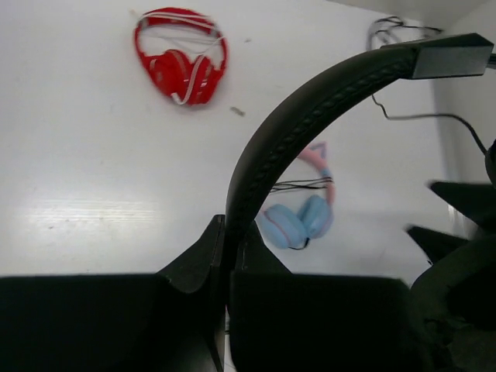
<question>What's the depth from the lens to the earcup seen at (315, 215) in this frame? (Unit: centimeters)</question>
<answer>56.1</answer>
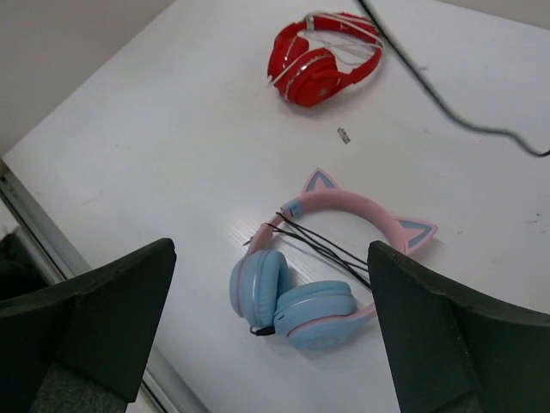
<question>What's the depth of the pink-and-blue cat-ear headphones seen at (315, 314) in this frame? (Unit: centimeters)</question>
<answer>32.4</answer>
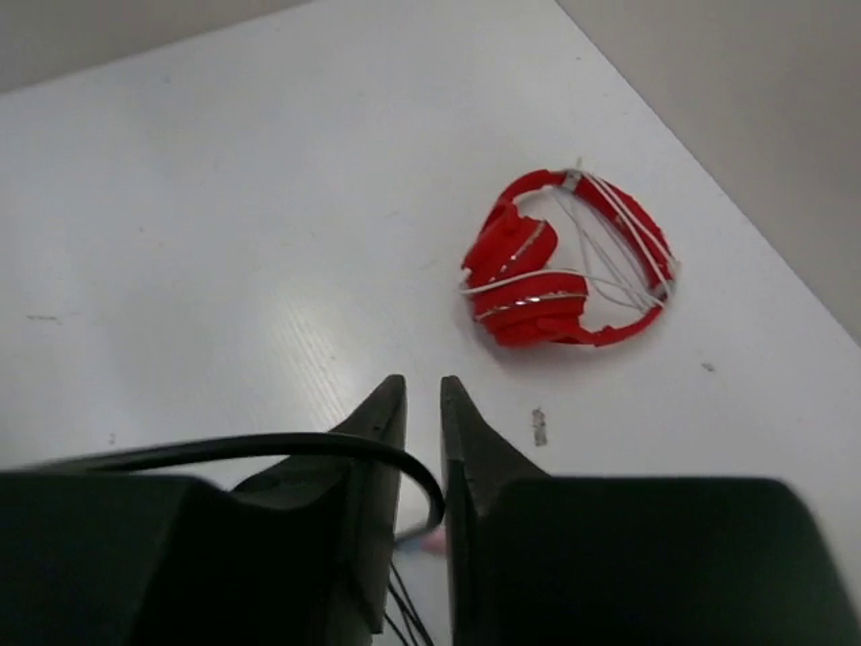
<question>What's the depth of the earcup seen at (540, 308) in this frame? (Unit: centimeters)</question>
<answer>40.0</answer>
